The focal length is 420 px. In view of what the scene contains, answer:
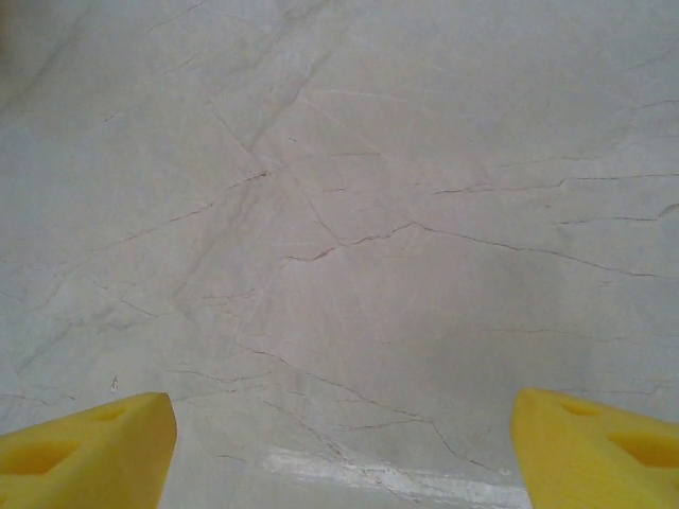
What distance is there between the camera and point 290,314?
207 mm

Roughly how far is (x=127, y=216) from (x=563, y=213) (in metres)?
0.234

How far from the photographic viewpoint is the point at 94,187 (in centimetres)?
26.5

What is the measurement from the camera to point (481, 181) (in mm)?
175

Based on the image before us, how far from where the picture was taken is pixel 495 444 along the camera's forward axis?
6.60 inches

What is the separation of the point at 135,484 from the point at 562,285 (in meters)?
0.155

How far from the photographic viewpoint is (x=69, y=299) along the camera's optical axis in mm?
270

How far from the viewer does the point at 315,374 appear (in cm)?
20.0

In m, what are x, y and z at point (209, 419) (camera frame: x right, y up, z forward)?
(-0.067, -0.088, 0.222)

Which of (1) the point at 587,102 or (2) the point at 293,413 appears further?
(2) the point at 293,413

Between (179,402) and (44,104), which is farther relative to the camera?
(44,104)

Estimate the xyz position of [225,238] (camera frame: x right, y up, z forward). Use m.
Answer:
(-0.059, 0.010, 0.224)

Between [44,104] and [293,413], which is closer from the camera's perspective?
[293,413]

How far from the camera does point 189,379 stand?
0.750 ft

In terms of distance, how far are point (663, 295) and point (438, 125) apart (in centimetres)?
10.8

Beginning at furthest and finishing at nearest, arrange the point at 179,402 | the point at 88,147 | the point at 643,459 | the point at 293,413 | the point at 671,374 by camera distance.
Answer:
the point at 88,147, the point at 179,402, the point at 293,413, the point at 671,374, the point at 643,459

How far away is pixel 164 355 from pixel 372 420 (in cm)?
12.5

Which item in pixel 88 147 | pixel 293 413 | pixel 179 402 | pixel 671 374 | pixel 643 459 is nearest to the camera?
pixel 643 459

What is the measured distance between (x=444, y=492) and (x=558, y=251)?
0.110 m

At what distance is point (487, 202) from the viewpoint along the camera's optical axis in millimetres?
174

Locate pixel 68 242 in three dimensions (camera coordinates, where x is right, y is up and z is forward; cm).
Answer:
(-17.6, 0.9, 27.3)

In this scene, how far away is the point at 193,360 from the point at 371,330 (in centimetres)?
10.4

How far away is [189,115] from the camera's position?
0.781 feet
